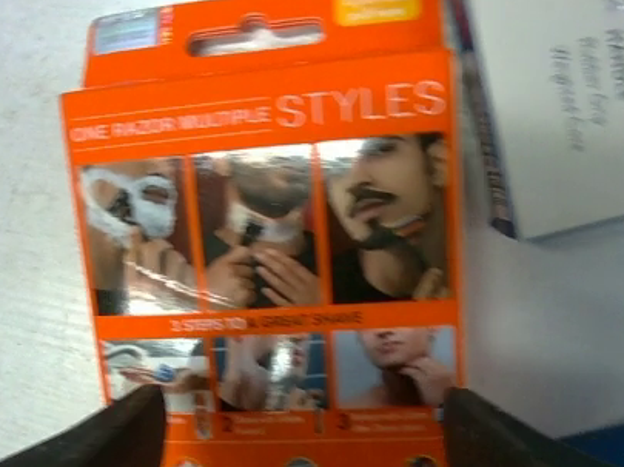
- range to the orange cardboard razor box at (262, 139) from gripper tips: 0.06 m
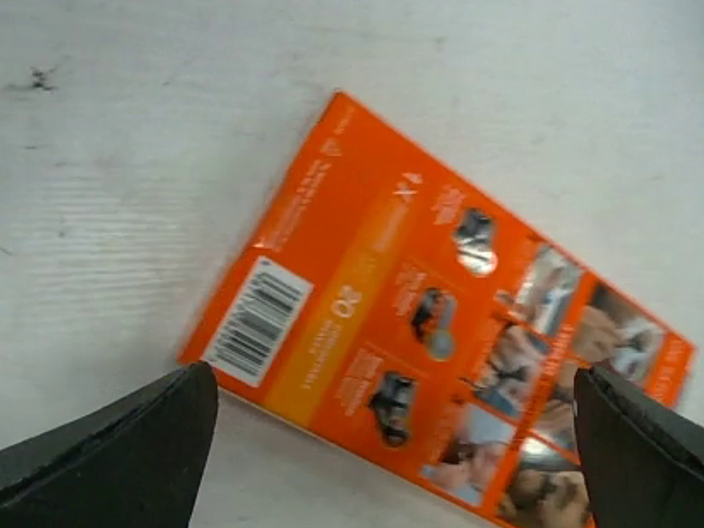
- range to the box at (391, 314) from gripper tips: 0.07 m
